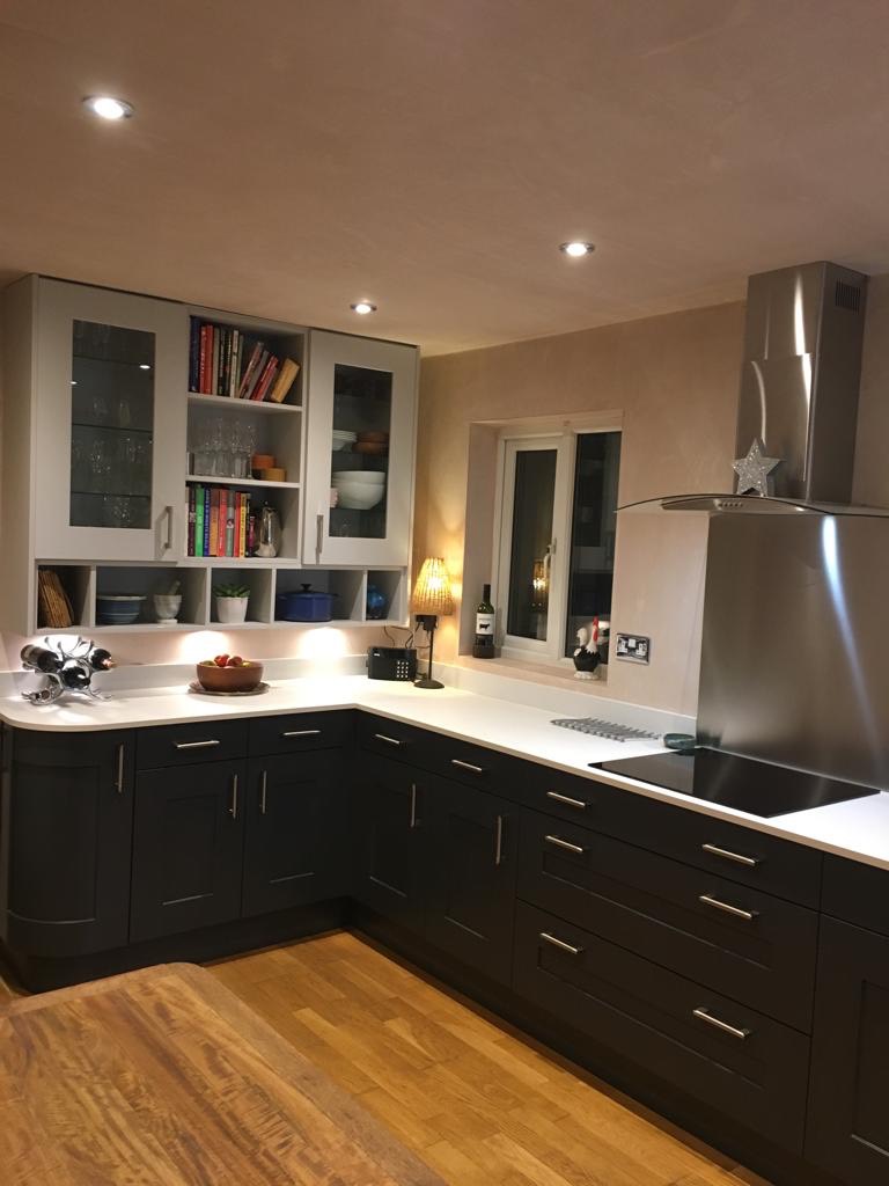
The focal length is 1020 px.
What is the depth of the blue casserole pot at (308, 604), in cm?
432.0
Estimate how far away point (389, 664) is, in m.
4.523
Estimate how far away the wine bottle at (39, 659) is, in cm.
361.3
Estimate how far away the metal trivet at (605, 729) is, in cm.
353.7
